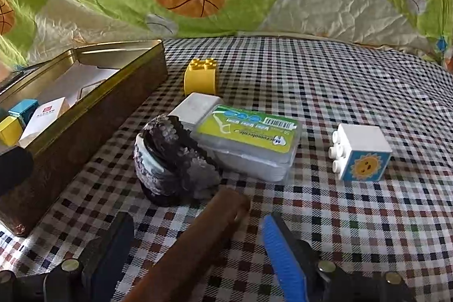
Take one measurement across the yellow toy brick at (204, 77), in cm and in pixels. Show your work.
True size: about 3.2 cm
Endpoints: (184, 77), (216, 77)
Apparent size = 216 - 184 = 32 px
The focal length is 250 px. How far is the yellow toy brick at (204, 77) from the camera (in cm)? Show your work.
Depth = focal length * true size / apparent size = 250 * 3.2 / 32 = 25.0 cm
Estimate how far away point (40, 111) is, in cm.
23.8
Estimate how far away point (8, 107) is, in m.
0.278
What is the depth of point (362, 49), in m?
0.367
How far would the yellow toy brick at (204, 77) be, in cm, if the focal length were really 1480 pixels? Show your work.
Depth = focal length * true size / apparent size = 1480 * 3.2 / 32 = 148.0 cm
